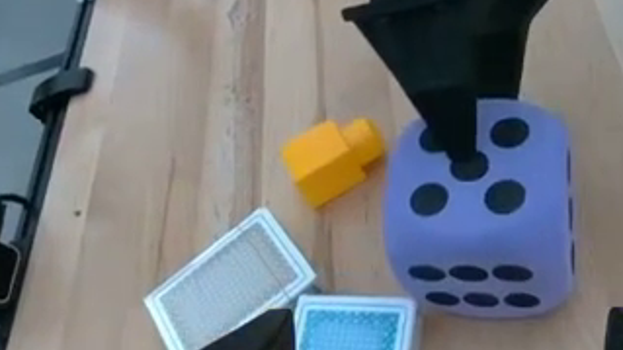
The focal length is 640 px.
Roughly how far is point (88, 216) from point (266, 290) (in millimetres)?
182

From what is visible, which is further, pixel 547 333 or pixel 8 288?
pixel 8 288

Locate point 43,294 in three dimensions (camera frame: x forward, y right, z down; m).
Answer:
(0.441, -0.178, 0.081)

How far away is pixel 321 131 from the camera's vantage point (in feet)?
1.242

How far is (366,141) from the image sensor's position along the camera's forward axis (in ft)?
1.222

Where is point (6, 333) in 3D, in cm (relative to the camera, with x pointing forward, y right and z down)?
(43.2, -19.8, 10.5)

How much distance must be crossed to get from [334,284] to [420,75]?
0.458 ft

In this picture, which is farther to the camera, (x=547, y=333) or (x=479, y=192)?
(x=547, y=333)

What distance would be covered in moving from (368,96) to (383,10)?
0.192m

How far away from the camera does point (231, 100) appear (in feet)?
1.570

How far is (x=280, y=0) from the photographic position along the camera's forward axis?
0.525 metres

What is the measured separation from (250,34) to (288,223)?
0.191 meters

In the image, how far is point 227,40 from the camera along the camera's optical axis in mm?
523

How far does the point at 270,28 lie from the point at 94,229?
0.658 ft

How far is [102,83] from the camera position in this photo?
1.829 feet

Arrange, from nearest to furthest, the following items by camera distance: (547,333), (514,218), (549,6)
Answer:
(514,218)
(547,333)
(549,6)

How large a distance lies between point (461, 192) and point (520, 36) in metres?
0.092

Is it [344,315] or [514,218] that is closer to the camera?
[514,218]

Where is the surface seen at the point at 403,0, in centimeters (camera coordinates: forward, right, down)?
(22.2, 3.3, -6.0)

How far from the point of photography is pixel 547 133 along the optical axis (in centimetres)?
26.5

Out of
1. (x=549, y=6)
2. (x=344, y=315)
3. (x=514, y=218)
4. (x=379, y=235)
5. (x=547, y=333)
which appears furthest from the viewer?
(x=549, y=6)

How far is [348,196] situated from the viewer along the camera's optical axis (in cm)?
38.3

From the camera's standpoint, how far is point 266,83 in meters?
0.475
